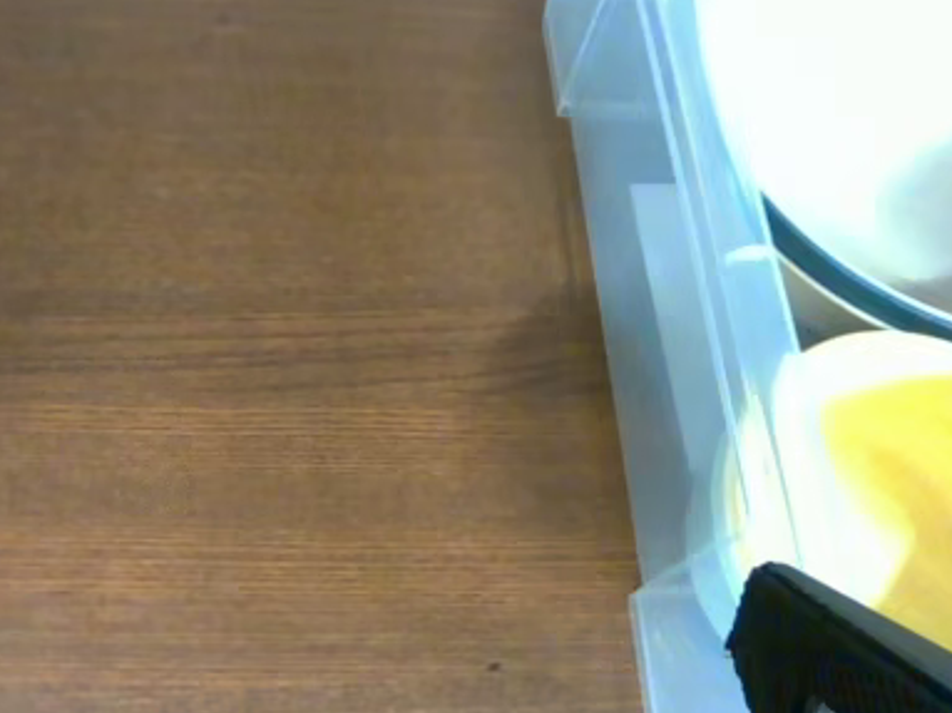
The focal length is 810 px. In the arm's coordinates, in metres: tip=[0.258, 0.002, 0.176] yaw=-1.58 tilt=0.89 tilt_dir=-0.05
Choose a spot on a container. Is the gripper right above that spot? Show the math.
Container: at (702, 346)
Spot straight below the gripper: (322, 666)
Offset right in the picture ≈ 0.095 m
Offset up in the picture ≈ 0.076 m
Picture right, in the arm's axes = (cos(yaw), sin(yaw)) = (cos(-1.58), sin(-1.58)) = (-0.009, -1.000)
Picture up, in the arm's axes = (-sin(yaw), cos(yaw)) = (1.000, -0.009)
Move = offset right · picture right + offset up · picture up = 0.095 · (-0.009, -1.000) + 0.076 · (1.000, -0.009) = (0.075, -0.096) m
New position = tip + move = (0.258, 0.002) + (0.075, -0.096) = (0.333, -0.094) m
Length of the move = √(0.075² + (-0.096)²) = 0.122 m
Lined up (within 0.02 m)? 0.122 ≥ 0.02, so no
